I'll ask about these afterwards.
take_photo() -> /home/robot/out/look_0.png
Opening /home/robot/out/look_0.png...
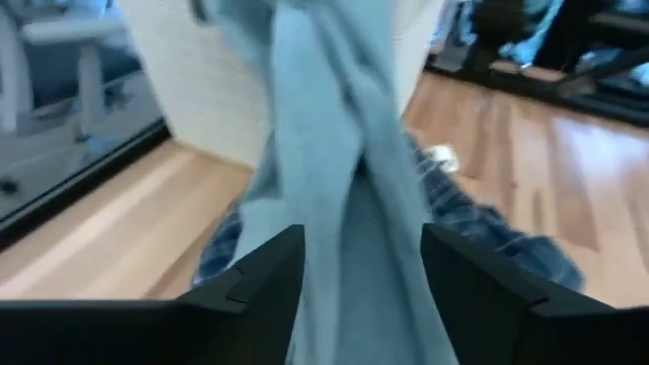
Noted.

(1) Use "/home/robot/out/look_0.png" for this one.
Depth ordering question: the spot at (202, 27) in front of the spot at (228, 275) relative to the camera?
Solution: Nope.
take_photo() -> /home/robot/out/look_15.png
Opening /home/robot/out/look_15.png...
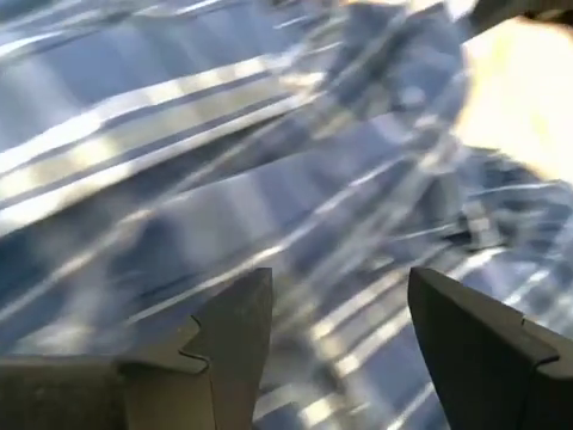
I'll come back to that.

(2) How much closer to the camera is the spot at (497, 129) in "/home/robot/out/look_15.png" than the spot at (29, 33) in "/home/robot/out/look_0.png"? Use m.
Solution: 0.561 m.
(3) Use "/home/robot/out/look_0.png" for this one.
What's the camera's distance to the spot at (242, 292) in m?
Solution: Approximately 0.063 m.
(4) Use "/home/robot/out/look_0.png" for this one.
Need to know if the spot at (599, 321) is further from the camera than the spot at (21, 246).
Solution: Nope.
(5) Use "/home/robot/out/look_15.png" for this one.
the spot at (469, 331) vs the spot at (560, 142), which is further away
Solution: The spot at (560, 142).
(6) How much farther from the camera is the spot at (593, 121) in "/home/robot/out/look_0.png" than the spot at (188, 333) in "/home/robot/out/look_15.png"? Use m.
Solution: 0.477 m.
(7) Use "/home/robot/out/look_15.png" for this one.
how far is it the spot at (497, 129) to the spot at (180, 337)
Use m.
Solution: Approximately 0.297 m.
